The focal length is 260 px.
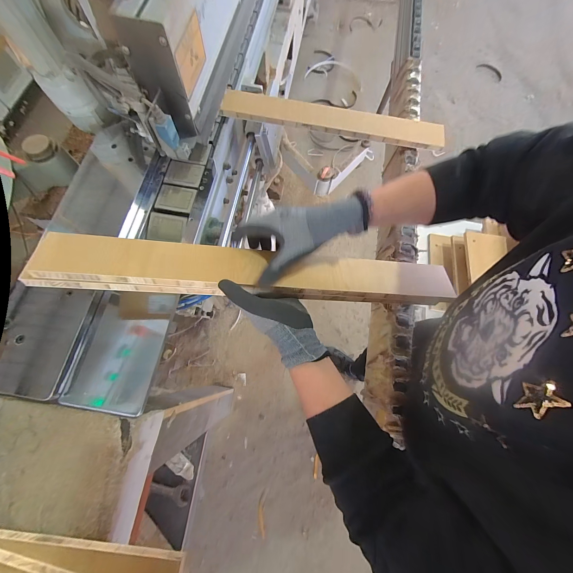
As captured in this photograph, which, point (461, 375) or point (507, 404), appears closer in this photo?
point (507, 404)

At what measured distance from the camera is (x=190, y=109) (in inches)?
18.58

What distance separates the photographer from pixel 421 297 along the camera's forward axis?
443mm

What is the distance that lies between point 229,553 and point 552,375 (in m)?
1.527

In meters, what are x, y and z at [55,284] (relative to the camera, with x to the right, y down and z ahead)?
(-0.316, -0.003, 0.363)

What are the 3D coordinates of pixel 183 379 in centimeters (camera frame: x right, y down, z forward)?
(-51.0, 46.2, 131.0)

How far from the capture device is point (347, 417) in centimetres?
32.3

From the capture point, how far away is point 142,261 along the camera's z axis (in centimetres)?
37.0

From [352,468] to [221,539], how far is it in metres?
1.300

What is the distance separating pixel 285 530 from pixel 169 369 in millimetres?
877

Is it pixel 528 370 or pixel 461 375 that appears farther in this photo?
pixel 461 375

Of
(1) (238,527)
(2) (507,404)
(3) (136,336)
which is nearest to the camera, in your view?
(2) (507,404)

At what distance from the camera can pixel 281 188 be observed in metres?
1.632

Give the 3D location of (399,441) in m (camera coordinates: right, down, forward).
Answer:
(0.189, 0.258, 0.443)

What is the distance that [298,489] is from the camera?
110.2 centimetres

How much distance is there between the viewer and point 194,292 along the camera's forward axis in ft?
1.308

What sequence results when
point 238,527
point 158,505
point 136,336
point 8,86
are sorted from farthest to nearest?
point 8,86, point 238,527, point 158,505, point 136,336

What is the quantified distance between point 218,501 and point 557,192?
1.506m

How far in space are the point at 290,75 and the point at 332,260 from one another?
1.666m

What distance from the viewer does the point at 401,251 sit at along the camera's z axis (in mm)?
551

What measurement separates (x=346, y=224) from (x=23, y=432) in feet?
1.905

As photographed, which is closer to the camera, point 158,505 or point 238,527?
point 158,505

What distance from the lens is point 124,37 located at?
1.230ft
